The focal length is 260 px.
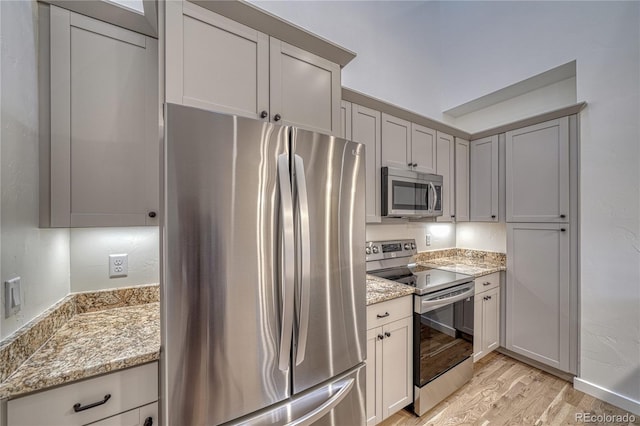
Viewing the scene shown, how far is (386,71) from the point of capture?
8.78 ft

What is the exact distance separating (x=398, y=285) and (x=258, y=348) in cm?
117

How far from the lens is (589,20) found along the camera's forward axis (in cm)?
214

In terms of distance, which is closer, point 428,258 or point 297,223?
point 297,223

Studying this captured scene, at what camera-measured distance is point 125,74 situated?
1258 millimetres

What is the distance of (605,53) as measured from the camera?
6.73ft

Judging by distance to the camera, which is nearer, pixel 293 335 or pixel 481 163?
pixel 293 335

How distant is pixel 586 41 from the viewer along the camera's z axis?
2154mm

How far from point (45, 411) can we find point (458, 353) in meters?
2.43

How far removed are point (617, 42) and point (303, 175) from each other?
2.82m

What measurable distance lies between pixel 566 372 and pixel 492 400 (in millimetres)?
827

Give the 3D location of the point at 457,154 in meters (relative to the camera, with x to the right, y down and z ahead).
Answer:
(1.50, -0.64, 2.79)

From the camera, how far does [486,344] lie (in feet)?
8.05

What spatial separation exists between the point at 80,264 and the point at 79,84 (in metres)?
0.91

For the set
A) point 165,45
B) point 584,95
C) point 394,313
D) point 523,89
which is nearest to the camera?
point 165,45

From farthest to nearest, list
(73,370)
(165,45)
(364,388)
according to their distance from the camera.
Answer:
1. (364,388)
2. (165,45)
3. (73,370)

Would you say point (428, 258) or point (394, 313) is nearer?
point (394, 313)

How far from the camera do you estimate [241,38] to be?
1.22 metres

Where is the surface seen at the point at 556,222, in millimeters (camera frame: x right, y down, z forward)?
(2100, 84, 2277)

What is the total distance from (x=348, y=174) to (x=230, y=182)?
58 cm

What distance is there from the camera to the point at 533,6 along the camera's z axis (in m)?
2.48

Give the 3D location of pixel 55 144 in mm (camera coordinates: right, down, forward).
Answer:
(-1170, -303, 1135)

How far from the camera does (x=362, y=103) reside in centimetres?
204
